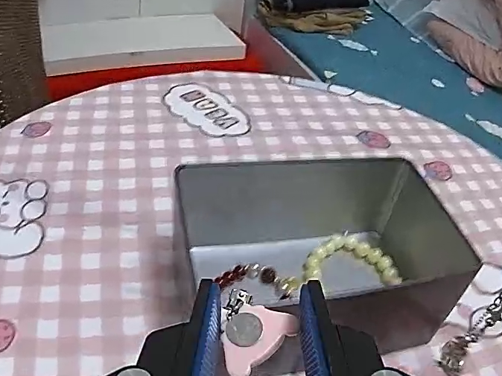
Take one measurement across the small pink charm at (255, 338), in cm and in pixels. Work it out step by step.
Physical size ≈ 1.7 cm
Edges: (232, 313), (271, 355)
Size in the image = √((271 − 232)² + (355 − 313)²) = 57 px
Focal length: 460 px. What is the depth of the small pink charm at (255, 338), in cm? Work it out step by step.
Depth = focal length × physical size / size in the image = 460 × 1.7 / 57 = 13.7 cm
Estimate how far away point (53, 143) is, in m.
0.345
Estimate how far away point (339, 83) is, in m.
1.148
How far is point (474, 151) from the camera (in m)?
0.428
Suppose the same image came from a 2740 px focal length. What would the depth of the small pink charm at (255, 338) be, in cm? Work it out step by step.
Depth = focal length × physical size / size in the image = 2740 × 1.7 / 57 = 81.7 cm
